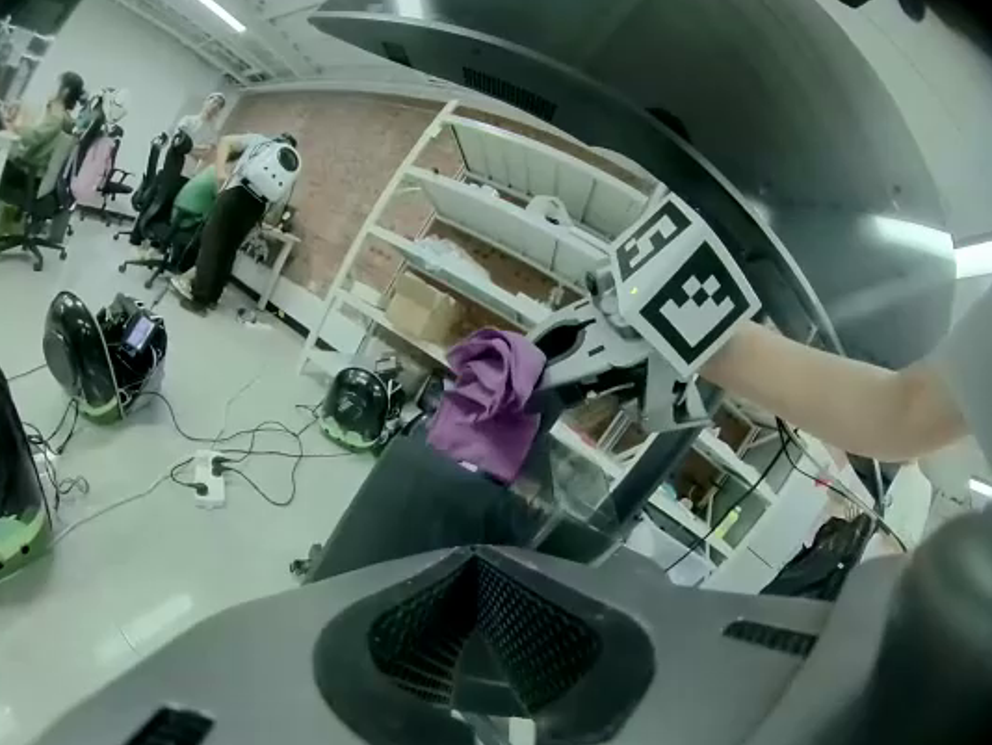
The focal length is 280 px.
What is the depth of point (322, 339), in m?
2.310
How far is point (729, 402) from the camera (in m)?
1.661
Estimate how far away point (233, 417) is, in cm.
98.8
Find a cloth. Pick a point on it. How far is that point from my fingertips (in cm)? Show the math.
Where the fingertips would meet: at (486, 542), depth ≈ 11.0 cm
Cloth: at (496, 359), depth ≈ 20.5 cm
Ahead = object depth - fingertip depth = 20.5 - 11.0 = 9.5 cm
Right of the fingertips ≈ 1.4 cm
Down from the fingertips ≈ -9.3 cm
Straight-line distance = √(ahead² + right² + down²) = √(9.5² + 1.4² + (-9.3)²) = 13.4 cm
